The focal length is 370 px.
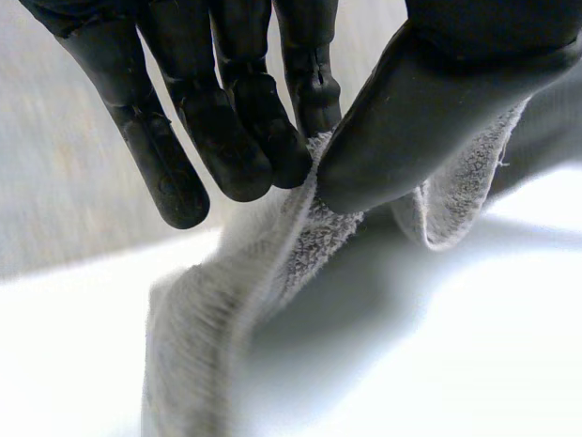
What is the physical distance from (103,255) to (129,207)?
79 millimetres

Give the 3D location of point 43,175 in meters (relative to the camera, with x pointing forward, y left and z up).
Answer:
(0.484, 0.326, 0.057)

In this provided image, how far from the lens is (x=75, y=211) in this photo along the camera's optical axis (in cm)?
51.0

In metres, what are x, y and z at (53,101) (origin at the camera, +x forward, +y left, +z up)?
(0.470, 0.303, 0.149)

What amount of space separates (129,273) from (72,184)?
145 mm

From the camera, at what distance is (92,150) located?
0.501 m

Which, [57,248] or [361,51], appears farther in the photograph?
[361,51]

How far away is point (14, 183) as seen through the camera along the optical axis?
0.472 meters

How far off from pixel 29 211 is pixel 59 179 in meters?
0.058

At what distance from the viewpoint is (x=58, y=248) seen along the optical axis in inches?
20.13

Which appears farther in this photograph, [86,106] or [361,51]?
[361,51]

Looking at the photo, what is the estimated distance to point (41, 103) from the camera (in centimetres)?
46.5

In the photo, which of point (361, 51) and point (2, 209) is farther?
point (361, 51)

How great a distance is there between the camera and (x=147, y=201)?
546 millimetres

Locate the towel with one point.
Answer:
(217, 311)

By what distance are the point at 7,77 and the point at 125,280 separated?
28.4 cm

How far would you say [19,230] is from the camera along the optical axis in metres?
0.487

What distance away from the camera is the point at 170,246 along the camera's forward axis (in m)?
0.573
